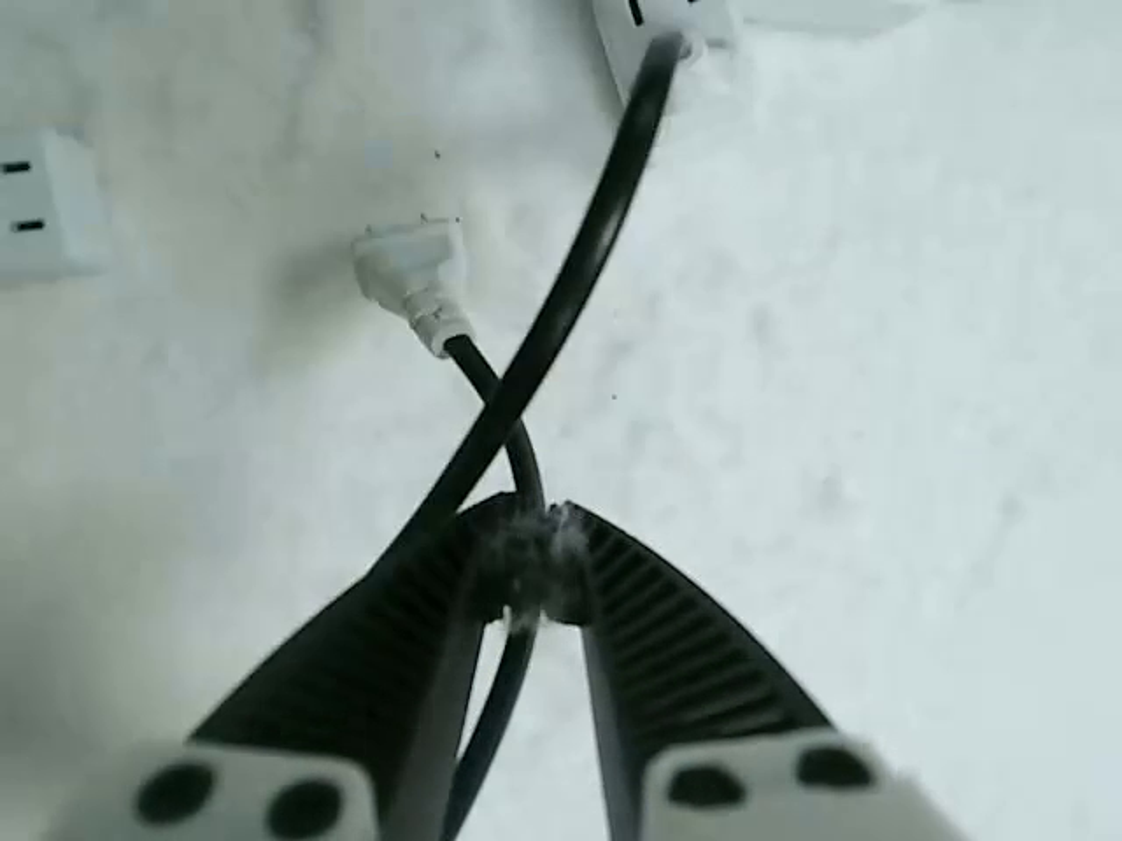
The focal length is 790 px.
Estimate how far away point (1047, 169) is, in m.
0.202
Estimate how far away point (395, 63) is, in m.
0.180
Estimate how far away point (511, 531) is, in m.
0.126
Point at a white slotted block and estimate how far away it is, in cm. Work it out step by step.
Pixel: (35, 200)
Edge pixels: (54, 130), (54, 277)
Size in the image = 277 - 130 = 147 px
Real size ≈ 3.0 cm
Depth = focal length × real size / size in the image = 790 × 3.0 / 147 = 16.1 cm
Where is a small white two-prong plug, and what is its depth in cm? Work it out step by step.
Pixel: (412, 270)
Edge pixels: (365, 296), (462, 286)
Size in the image = √((462 - 365)² + (296 - 286)²) = 98 px
Real size ≈ 2.3 cm
Depth = focal length × real size / size in the image = 790 × 2.3 / 98 = 18.5 cm
